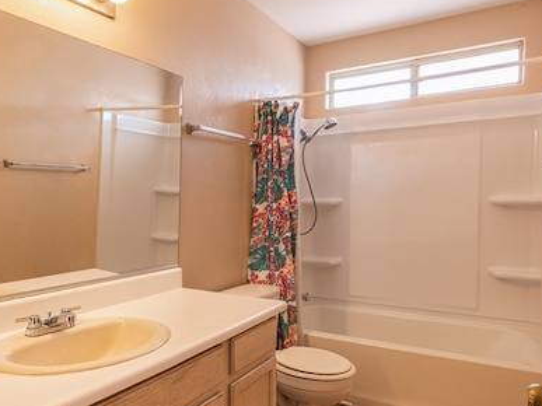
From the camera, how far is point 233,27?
2.66 m

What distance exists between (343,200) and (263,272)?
105cm

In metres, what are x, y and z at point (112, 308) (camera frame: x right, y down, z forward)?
(-0.61, 0.41, 1.61)

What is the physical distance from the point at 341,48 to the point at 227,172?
1.60m

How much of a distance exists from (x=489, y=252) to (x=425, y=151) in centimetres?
79

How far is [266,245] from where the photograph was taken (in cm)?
279

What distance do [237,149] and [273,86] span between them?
673mm

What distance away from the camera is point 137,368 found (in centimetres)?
103

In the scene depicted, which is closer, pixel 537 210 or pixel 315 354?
pixel 315 354

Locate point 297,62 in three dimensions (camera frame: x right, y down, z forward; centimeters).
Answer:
(18, -107, 354)

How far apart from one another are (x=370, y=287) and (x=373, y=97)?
1.46 metres

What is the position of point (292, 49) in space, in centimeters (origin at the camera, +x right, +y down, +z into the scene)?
(13, -114, 344)

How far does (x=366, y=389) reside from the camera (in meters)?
2.69

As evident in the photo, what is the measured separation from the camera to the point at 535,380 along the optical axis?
7.69 ft

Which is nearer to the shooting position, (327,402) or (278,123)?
(327,402)

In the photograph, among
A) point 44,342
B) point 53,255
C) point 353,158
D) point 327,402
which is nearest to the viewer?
point 44,342

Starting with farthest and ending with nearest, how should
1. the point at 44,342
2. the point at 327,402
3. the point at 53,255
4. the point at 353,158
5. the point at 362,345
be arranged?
the point at 353,158 → the point at 362,345 → the point at 327,402 → the point at 53,255 → the point at 44,342

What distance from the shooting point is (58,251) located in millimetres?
1480

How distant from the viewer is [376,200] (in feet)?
11.2

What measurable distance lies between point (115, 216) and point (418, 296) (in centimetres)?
234

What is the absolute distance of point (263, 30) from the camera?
3022mm

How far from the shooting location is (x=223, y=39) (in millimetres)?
2560

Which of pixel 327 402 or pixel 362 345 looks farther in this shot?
pixel 362 345
